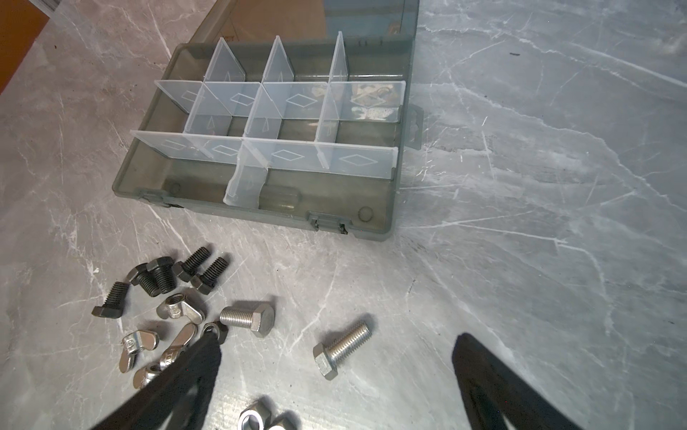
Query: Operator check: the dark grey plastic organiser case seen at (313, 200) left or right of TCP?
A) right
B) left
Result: B) left
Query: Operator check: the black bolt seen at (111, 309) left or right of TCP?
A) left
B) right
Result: A) left
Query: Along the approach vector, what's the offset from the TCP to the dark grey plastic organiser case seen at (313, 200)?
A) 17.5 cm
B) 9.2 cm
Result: A) 17.5 cm
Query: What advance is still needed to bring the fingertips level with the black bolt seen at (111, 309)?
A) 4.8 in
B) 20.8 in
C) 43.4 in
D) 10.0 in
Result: A) 4.8 in
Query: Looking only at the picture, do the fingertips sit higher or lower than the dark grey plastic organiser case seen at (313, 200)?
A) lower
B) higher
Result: A) lower
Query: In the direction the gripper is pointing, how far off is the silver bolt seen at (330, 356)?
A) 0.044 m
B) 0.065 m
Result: B) 0.065 m
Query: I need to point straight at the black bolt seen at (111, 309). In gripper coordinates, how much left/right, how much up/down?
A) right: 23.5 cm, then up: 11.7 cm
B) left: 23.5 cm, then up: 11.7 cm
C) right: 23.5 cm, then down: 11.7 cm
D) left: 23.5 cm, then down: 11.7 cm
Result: D) left: 23.5 cm, then down: 11.7 cm
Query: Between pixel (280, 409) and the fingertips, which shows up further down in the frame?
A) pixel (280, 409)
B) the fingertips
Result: A) pixel (280, 409)
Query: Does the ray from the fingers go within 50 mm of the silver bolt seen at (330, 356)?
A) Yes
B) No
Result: B) No
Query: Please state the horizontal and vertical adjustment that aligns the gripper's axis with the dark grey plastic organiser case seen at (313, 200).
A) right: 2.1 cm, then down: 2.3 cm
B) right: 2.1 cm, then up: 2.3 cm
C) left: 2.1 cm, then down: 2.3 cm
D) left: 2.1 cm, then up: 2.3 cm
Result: C) left: 2.1 cm, then down: 2.3 cm
